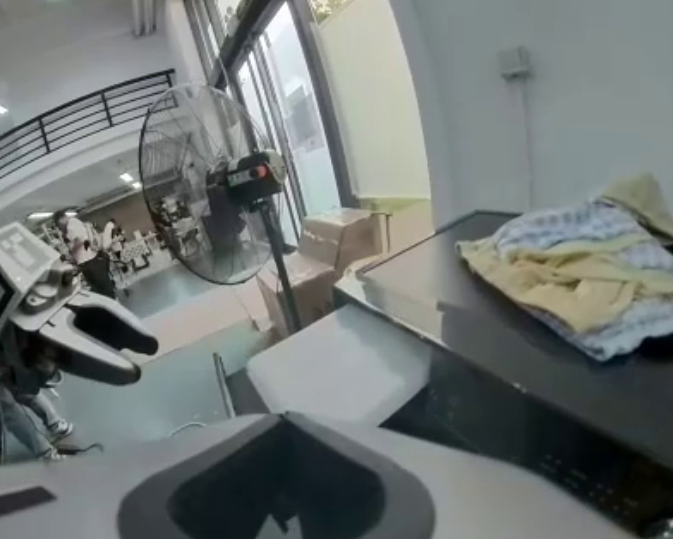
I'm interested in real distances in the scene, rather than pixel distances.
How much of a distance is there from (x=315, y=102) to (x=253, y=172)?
139.8cm

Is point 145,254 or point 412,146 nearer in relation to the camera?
point 412,146

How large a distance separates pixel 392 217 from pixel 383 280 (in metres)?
1.15

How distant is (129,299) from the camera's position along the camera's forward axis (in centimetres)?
293.5

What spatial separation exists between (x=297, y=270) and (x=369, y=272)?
112.4 cm

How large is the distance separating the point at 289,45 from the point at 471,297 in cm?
241.9

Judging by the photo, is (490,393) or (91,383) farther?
(91,383)

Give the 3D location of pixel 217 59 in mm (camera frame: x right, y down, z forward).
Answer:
(-1360, -2698, 2548)

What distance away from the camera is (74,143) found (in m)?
2.66

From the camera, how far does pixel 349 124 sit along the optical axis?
5.618 ft

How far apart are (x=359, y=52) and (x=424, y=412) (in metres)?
1.85

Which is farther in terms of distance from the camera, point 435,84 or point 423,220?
point 423,220

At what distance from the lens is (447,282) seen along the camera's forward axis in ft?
1.18

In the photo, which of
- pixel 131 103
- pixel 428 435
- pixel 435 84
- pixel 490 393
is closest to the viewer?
pixel 490 393

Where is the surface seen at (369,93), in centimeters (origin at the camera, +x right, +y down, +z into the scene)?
(24.0, -107.9, 146.5)

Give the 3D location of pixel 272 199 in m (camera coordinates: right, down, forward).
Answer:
(-0.237, -0.266, 0.942)

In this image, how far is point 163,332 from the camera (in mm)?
1987

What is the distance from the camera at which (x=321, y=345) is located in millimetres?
341

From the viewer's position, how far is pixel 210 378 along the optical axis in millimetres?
1385

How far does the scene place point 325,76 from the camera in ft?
5.43

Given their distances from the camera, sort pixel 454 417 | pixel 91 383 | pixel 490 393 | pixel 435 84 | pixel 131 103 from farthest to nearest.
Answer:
pixel 131 103, pixel 91 383, pixel 435 84, pixel 454 417, pixel 490 393

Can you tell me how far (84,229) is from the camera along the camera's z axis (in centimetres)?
239.8

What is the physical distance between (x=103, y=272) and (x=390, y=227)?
3711 mm
